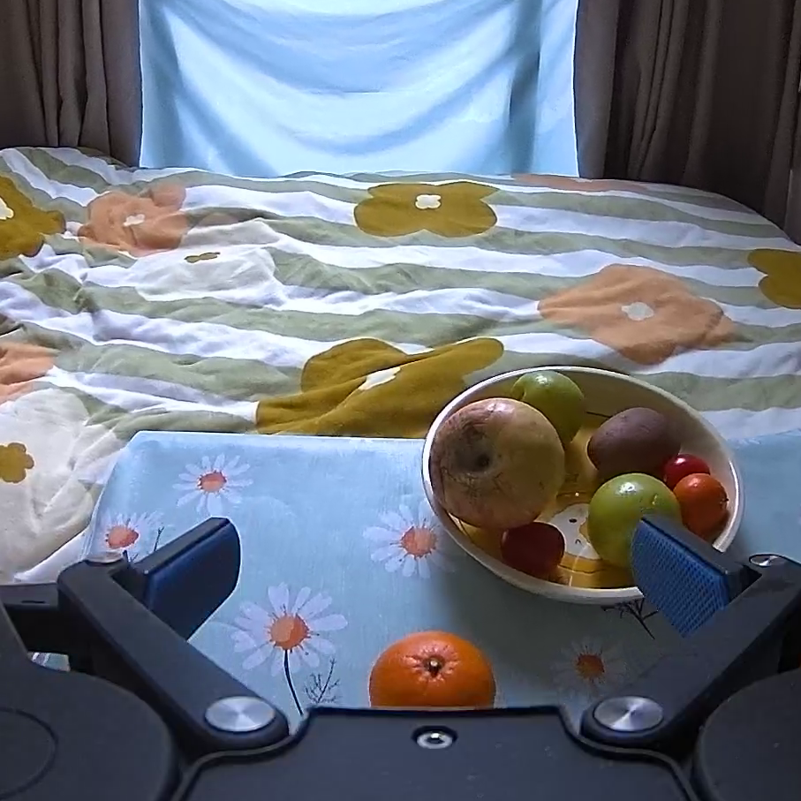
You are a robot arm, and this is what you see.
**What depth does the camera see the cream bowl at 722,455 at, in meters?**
That's 0.396 m.

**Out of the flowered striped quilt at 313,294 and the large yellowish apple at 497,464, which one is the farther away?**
My answer is the flowered striped quilt.

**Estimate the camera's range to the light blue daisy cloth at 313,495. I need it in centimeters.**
The light blue daisy cloth at 313,495 sits about 41.2 cm away.

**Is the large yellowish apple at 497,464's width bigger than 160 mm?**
no

